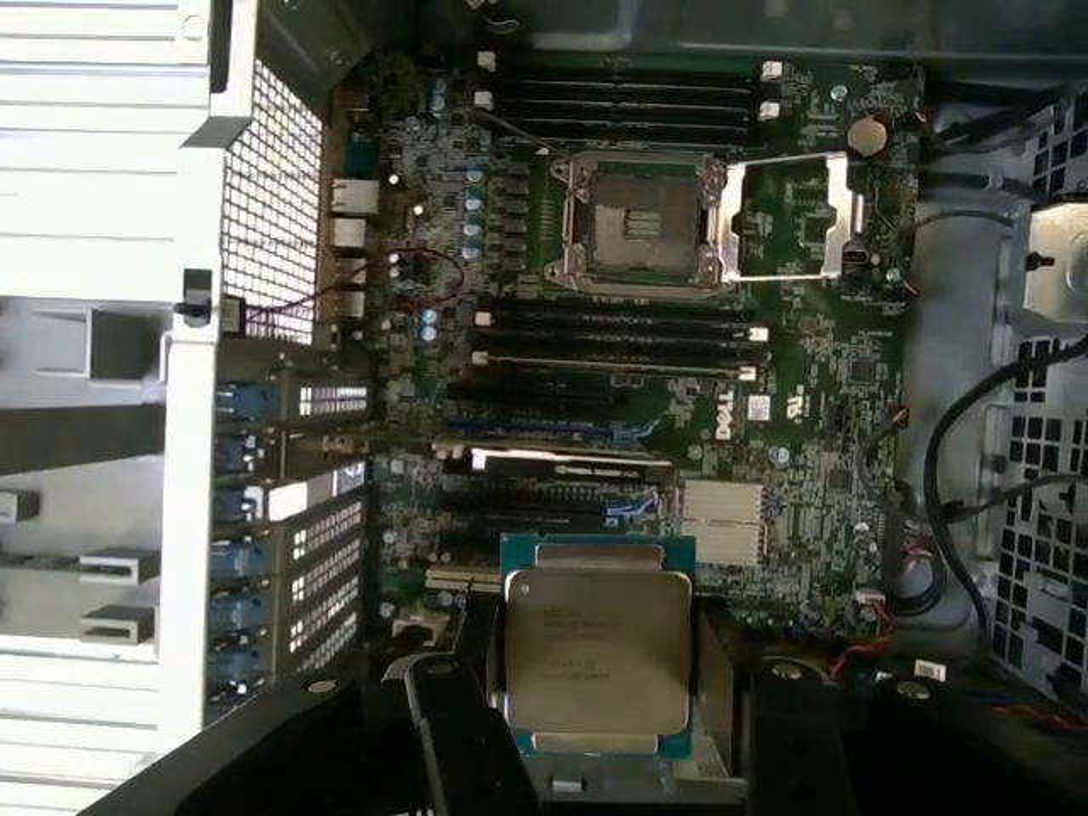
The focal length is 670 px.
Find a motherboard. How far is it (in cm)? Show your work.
Position in the image: (629, 323)
Endpoints: (352, 347), (901, 351)
Size in pixels = sqrt((901 - 352)^2 + (351 - 347)^2) = 549 px
Real size: about 29.8 cm
Depth = focal length * real size / size in pixels = 670 * 29.8 / 549 = 36.4 cm
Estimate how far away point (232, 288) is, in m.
0.259
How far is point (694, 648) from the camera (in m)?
0.158
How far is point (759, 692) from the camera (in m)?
0.103
